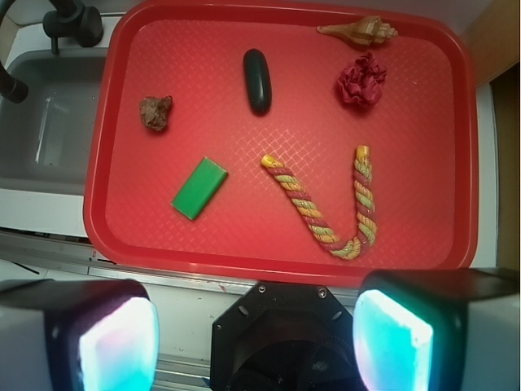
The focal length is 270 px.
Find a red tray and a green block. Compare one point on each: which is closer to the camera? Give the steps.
Red tray: at (180, 49), depth ≈ 30.9 cm
Green block: at (208, 175), depth ≈ 27.6 cm
Depths: 27.6 < 30.9
Answer: green block
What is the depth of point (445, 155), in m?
0.284
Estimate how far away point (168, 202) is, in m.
0.292
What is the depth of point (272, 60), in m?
0.302
